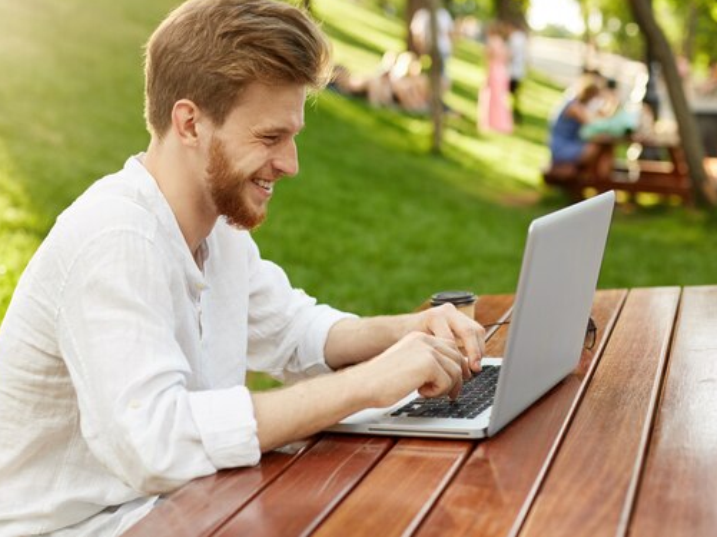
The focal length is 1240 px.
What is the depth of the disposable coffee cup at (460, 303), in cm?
315.0
